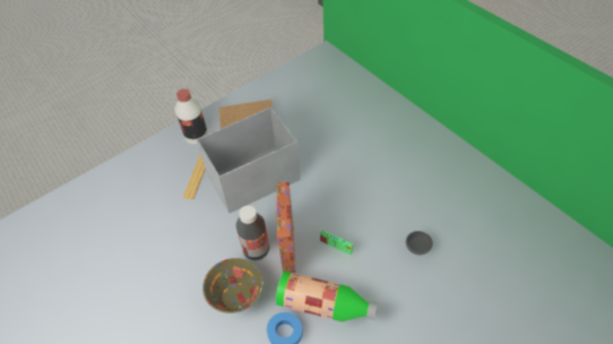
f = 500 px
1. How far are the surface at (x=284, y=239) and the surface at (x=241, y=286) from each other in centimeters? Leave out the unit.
16.7
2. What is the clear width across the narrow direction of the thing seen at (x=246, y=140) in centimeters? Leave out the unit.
11.1
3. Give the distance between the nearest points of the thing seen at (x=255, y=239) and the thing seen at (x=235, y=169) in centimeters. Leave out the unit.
7.7
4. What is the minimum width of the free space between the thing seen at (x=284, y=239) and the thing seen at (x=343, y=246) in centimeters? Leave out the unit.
5.1
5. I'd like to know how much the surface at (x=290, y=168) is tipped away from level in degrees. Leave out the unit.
90
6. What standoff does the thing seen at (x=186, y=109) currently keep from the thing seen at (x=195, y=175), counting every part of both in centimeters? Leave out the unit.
2.0
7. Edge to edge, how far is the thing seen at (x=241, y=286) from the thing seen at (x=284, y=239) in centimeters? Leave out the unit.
4.1
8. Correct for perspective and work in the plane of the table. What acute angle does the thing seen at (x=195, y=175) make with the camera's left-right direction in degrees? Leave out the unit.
79
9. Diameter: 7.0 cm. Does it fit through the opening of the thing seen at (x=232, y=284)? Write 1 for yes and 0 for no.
1
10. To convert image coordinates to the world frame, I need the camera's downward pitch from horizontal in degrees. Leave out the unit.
51
